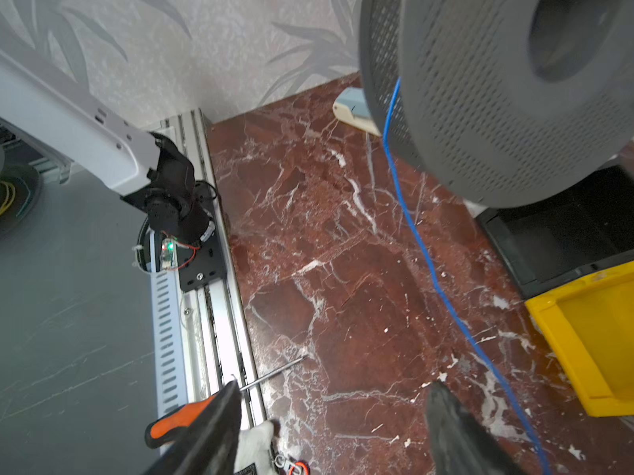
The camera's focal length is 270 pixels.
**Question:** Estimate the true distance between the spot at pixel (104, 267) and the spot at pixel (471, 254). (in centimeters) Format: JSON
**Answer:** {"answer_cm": 59.3}

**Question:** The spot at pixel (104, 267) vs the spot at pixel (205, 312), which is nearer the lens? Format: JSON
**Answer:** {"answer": "spot at pixel (205, 312)"}

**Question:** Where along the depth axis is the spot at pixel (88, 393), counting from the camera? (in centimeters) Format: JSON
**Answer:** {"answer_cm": 37.9}

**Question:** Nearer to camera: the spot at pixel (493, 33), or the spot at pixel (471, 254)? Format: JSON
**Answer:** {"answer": "spot at pixel (493, 33)"}

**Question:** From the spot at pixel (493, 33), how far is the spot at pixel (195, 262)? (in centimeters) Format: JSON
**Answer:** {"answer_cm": 43.9}

